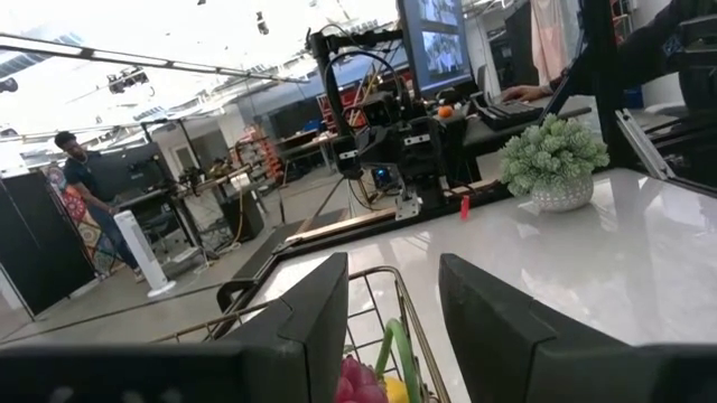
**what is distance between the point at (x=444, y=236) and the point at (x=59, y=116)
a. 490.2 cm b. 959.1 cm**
a.

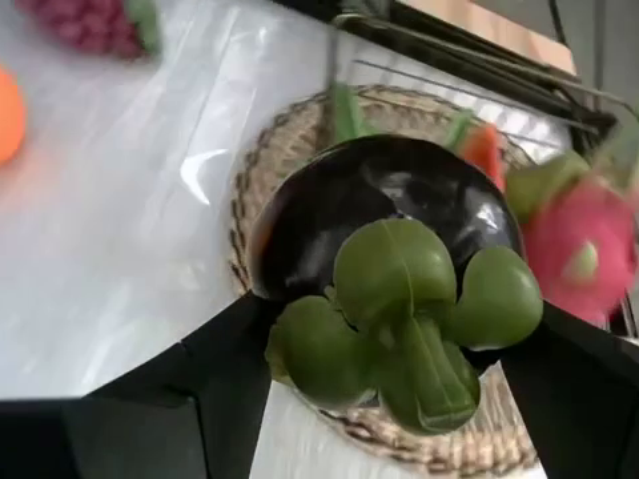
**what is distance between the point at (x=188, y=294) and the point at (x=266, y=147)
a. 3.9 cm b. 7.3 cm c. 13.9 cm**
c.

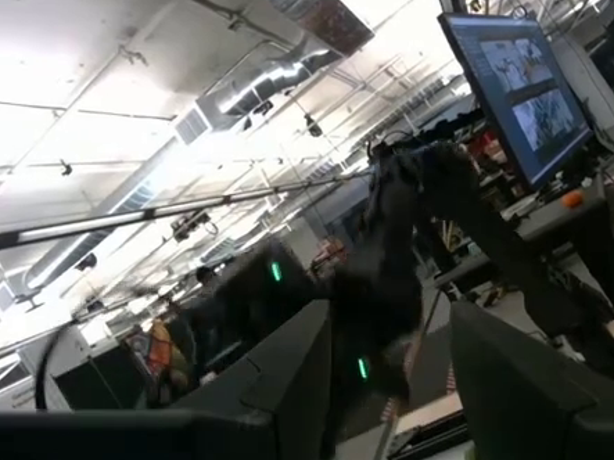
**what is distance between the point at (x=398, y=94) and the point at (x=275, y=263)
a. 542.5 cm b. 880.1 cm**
a.

